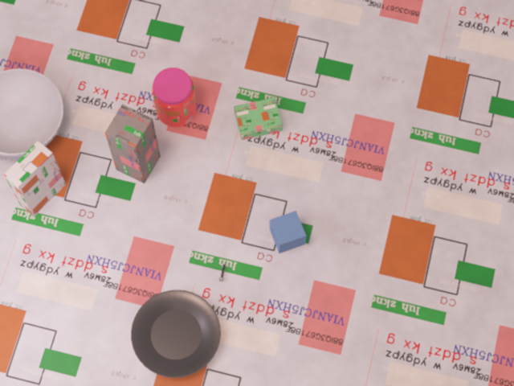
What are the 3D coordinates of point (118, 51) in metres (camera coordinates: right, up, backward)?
(-0.300, 0.306, -2.585)

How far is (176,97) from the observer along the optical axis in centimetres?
241.0

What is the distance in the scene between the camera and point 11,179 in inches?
90.34

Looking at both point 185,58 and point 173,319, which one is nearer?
point 173,319

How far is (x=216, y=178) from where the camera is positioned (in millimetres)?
2481

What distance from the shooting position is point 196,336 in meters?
2.359

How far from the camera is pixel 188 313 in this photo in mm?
2376

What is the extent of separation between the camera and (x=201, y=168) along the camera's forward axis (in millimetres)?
2489

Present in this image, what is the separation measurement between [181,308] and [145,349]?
4.25 inches

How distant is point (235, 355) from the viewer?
2.350 m

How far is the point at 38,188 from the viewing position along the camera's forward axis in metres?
2.373

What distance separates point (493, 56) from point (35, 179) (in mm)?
1012

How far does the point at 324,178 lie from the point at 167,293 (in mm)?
407

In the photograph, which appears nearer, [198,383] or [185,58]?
[198,383]

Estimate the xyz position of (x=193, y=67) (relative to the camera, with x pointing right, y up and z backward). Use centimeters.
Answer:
(-13.8, 27.1, -257.1)

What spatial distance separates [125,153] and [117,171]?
135mm
